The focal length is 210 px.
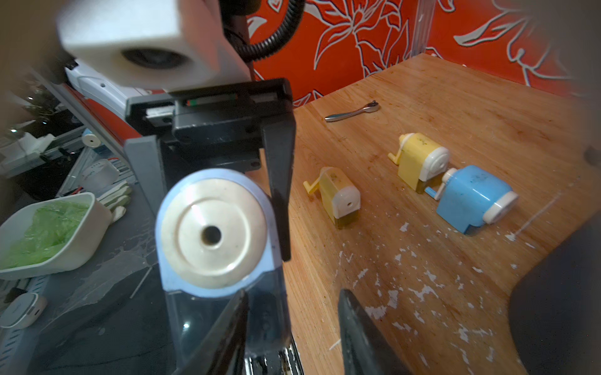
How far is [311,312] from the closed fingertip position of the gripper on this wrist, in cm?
24.6

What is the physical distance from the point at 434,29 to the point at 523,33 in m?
0.256

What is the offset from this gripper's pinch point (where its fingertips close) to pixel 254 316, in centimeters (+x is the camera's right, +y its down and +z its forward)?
(-1.8, 0.5, -0.2)

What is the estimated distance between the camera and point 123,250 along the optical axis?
1.499ft

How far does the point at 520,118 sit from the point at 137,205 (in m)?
0.921

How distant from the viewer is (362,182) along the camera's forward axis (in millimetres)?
437

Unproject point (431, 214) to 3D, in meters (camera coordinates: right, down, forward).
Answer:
(0.237, 0.051, 0.362)

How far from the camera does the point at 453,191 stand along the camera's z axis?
30.9 cm

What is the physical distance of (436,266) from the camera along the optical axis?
0.310 metres

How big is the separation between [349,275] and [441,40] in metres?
0.792

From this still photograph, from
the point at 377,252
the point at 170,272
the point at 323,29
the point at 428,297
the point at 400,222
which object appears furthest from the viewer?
the point at 323,29

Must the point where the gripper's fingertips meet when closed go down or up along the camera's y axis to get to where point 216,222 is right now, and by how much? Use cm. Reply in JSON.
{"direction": "up", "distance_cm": 3.6}

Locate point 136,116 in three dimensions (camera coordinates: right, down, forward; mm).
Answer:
(-91, -36, 121)

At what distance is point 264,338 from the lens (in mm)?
95

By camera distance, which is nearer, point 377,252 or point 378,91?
point 377,252

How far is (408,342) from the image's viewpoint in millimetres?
261

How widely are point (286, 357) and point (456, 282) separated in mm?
252

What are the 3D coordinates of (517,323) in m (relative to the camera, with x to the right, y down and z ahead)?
(0.267, 0.157, 0.250)

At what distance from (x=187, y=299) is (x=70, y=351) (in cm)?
46.1

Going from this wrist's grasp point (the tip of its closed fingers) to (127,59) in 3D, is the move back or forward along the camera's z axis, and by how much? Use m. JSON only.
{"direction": "back", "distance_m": 0.034}

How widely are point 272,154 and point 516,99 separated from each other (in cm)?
68.1

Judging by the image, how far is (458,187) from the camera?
0.302 m

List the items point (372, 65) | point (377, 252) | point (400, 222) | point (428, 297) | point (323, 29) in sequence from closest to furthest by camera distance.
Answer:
point (428, 297) < point (377, 252) < point (400, 222) < point (323, 29) < point (372, 65)

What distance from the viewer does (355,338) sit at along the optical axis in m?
0.077

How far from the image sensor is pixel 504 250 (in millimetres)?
304

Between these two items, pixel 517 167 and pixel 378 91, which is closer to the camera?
pixel 517 167

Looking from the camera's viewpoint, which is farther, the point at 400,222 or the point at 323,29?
the point at 323,29
